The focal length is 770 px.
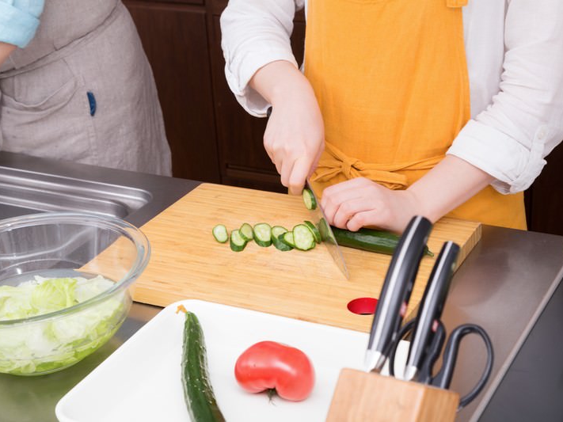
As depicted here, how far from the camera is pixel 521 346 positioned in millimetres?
1031

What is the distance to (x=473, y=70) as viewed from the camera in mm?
1404

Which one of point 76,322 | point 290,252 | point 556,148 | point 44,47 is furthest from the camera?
point 556,148

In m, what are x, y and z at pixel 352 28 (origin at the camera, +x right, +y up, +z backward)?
(0.13, 0.35, -1.44)

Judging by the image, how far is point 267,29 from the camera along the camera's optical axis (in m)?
1.58

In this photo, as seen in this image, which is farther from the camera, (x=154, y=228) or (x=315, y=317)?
(x=154, y=228)

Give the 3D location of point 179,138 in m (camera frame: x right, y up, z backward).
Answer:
(-0.45, 0.32, -3.39)

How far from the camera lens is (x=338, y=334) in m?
1.01

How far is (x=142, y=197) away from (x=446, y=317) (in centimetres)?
71

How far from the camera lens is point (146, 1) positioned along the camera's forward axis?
127 inches

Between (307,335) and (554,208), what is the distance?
1.86 m

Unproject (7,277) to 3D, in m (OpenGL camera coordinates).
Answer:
(-0.42, -0.10, -1.18)

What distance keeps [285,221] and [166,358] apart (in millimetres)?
463

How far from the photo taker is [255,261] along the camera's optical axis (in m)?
1.28

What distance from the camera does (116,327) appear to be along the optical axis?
103 cm

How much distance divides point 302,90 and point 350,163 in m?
0.18

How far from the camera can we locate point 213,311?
1.08 m

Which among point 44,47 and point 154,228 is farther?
point 44,47

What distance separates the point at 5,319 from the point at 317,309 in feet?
1.44

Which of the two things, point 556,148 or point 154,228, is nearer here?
point 154,228

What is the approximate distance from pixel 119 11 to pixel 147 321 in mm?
1139

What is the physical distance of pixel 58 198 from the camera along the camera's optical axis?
1.59 metres

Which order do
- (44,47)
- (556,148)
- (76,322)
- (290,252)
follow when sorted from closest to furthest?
(76,322)
(290,252)
(44,47)
(556,148)
